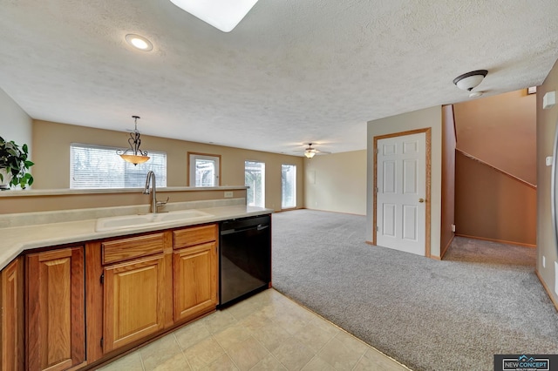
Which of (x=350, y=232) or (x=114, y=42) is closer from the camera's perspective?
(x=114, y=42)

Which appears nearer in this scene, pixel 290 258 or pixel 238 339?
pixel 238 339

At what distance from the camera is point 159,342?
1.51m

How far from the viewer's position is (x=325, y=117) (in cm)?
357

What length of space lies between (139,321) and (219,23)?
1994mm

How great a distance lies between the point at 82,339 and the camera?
1.25 metres

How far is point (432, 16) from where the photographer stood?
1.36 m

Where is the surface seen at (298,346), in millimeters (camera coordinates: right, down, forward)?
(143, 1169, 1479)

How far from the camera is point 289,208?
8.21 metres

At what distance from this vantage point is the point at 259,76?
2186 millimetres

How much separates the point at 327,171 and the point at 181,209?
6.45 m

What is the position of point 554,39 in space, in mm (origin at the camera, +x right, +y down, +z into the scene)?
(2172, -1150, 1602)

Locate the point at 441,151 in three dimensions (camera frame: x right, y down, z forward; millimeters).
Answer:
(2398, -508, 3000)

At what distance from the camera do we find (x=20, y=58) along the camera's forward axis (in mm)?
1834

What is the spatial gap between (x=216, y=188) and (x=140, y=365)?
159 centimetres

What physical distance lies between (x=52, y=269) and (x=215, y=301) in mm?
1138

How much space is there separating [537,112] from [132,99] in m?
5.24

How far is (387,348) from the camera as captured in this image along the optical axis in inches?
56.7

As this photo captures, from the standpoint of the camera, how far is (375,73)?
6.96ft

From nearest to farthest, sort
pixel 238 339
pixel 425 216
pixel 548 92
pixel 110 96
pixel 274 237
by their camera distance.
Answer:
pixel 238 339 → pixel 548 92 → pixel 110 96 → pixel 425 216 → pixel 274 237

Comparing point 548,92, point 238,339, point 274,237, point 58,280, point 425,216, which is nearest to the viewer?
point 58,280

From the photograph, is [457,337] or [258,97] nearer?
[457,337]

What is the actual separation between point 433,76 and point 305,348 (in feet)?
9.29
